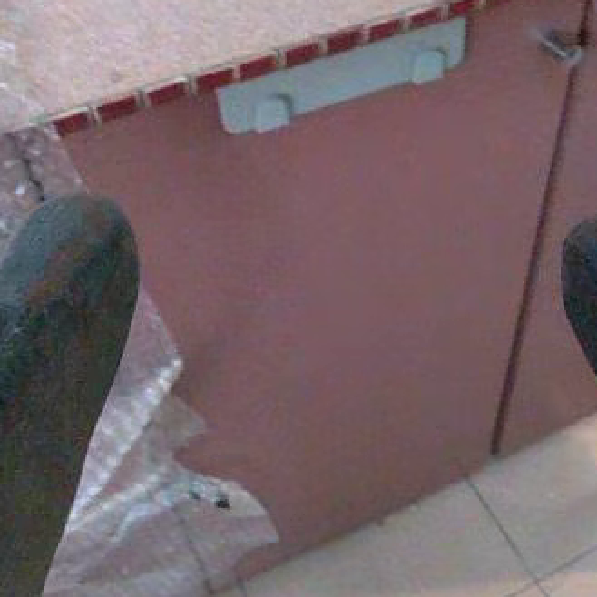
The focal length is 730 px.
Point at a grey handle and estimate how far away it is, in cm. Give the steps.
Position in the image: (342, 88)
Endpoints: (219, 117), (465, 42)
Size in the image = √((465 − 219)² + (117 − 42)²) = 257 px
Actual size ≈ 14.9 cm
Depth = focal length × actual size ÷ size in the image = 730 × 14.9 ÷ 257 = 42.3 cm
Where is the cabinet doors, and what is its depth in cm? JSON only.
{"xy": [360, 280], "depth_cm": 53.4}
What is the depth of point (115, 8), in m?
0.275
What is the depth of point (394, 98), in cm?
43.2
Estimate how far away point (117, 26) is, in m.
0.280
